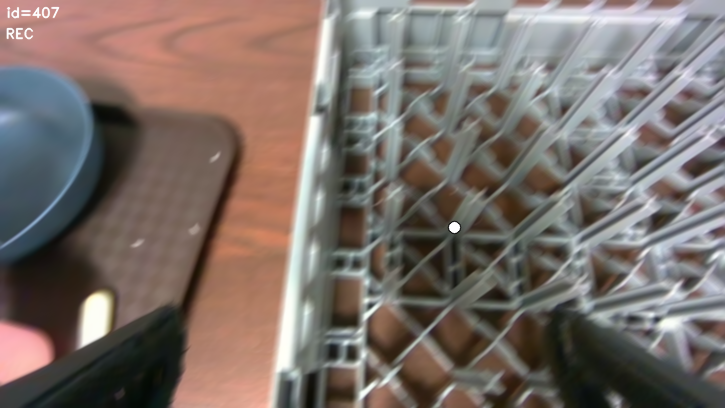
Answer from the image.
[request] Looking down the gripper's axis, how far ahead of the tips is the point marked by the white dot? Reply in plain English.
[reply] Close to 173 millimetres.
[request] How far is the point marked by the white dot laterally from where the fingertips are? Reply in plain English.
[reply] Best guess: 71 millimetres to the right.
